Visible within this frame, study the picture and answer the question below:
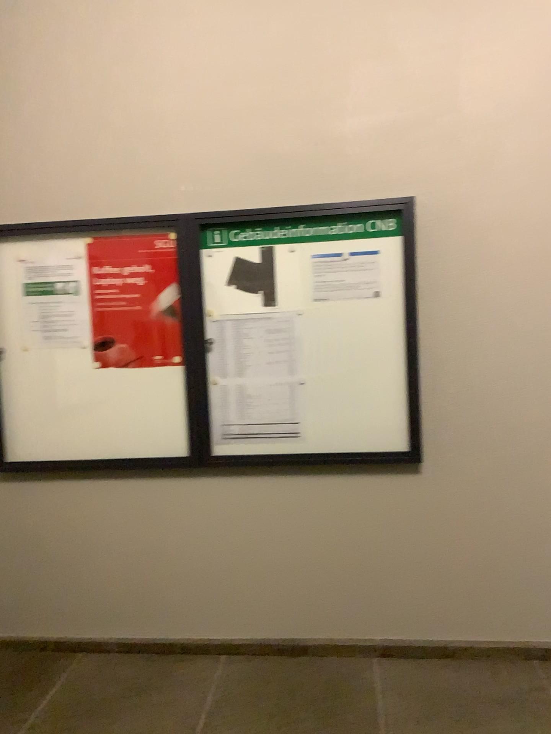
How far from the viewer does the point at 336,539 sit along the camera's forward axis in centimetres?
272

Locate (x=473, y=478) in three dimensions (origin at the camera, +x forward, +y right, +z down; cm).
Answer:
(264, 86, 52)

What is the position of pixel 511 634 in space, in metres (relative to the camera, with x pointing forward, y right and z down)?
(2.67, 1.04, 1.20)

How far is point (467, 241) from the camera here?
257 cm

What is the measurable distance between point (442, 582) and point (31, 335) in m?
2.15

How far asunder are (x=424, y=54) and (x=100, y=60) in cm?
139

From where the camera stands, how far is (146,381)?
2752 millimetres

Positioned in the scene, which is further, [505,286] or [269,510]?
[269,510]

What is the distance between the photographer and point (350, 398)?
2662 millimetres

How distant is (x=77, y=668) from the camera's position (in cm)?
268

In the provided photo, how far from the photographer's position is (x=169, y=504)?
2.79m

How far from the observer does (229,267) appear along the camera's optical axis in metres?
2.68

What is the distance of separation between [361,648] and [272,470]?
881 mm

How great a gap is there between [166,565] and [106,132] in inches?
77.4

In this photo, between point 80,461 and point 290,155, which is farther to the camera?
point 80,461

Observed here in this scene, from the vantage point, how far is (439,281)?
260cm

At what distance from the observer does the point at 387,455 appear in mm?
2635

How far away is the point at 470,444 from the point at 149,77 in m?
2.12

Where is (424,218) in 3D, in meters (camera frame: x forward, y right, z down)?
(2.59, 0.64, -0.60)

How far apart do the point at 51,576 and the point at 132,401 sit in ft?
3.03

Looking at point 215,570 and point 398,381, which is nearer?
point 398,381
